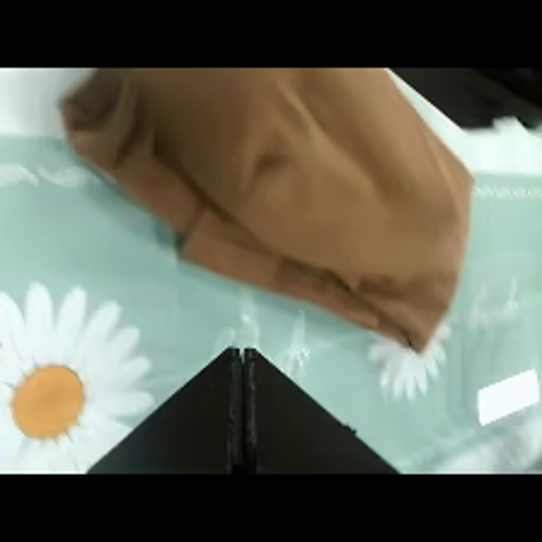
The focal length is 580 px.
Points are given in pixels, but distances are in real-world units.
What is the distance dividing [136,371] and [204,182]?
0.384ft

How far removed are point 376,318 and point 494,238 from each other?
0.672 feet

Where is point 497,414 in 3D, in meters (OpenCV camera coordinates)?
(0.252, 0.139, 0.598)

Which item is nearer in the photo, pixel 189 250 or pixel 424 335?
pixel 189 250

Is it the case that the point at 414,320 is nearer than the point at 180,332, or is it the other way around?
the point at 180,332

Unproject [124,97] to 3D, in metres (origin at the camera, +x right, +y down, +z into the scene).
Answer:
(-0.069, -0.099, 0.315)

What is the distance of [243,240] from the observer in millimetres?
372

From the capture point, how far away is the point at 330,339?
0.432m

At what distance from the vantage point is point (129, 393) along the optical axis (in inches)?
12.91

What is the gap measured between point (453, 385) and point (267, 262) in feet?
0.857

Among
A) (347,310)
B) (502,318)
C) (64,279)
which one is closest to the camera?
(64,279)

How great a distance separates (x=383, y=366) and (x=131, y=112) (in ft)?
0.932

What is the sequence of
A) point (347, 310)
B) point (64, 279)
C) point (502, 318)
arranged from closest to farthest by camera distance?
1. point (64, 279)
2. point (347, 310)
3. point (502, 318)

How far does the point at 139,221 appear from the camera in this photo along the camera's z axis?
32.8 centimetres

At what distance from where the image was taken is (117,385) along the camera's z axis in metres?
0.323

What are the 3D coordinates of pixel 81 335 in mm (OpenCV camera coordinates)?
(-91, 29, 308)

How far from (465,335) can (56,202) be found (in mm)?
407

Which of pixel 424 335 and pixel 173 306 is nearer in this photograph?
pixel 173 306

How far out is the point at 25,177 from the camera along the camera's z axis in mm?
287

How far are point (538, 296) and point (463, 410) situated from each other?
182 millimetres

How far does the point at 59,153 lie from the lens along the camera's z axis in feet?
0.975

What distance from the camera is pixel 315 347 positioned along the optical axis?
422 mm

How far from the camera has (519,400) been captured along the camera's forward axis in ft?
2.056
